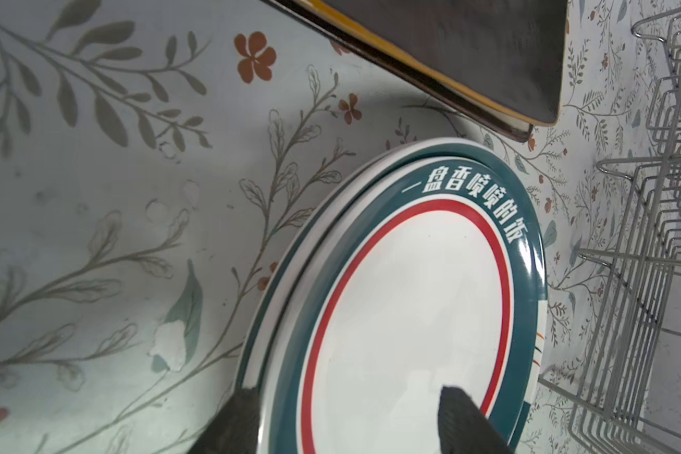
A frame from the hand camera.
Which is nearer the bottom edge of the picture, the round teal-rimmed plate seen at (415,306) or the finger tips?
the finger tips
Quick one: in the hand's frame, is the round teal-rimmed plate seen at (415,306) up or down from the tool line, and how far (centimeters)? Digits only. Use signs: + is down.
+2.9
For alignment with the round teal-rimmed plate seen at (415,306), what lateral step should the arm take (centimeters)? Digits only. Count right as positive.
+3.4
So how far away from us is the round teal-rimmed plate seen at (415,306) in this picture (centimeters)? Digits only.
17.0
